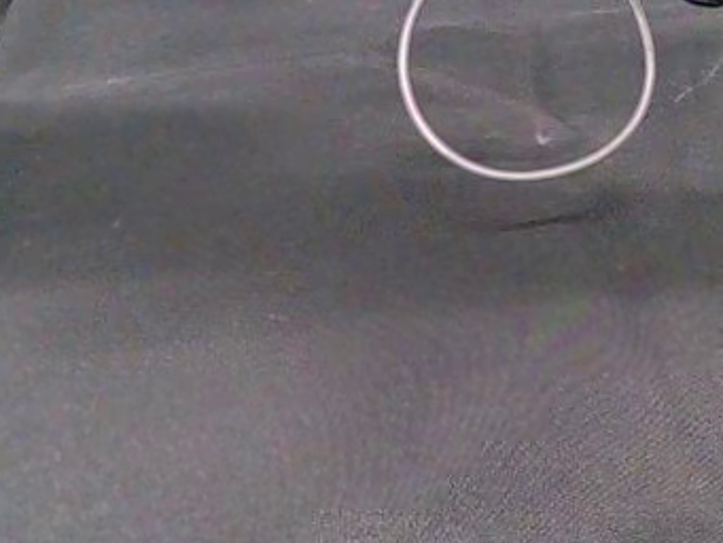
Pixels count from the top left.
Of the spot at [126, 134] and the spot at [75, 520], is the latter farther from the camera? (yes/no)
no
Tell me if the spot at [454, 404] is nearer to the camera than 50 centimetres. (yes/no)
yes
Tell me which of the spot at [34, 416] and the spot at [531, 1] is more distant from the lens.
the spot at [531, 1]
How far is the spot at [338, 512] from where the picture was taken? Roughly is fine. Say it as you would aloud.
twenty-two centimetres
